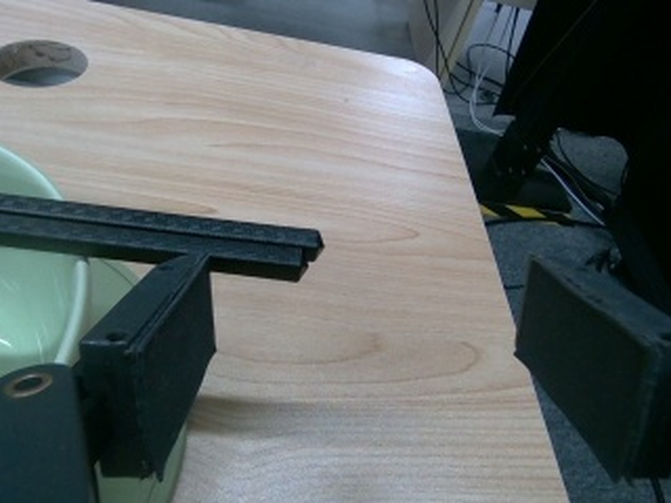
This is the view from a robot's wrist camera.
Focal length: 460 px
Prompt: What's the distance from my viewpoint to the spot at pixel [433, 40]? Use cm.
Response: about 142.6cm

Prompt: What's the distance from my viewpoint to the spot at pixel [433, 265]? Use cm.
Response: about 21.3cm

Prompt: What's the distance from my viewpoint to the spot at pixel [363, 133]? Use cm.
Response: about 26.8cm

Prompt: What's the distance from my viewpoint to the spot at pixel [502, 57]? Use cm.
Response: about 177.8cm

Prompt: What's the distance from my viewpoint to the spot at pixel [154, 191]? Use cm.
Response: about 20.8cm

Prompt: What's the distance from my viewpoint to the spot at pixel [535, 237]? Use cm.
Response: about 115.7cm

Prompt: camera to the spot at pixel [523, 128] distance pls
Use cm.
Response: about 118.2cm

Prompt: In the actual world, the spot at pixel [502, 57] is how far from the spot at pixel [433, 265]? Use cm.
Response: about 184.3cm

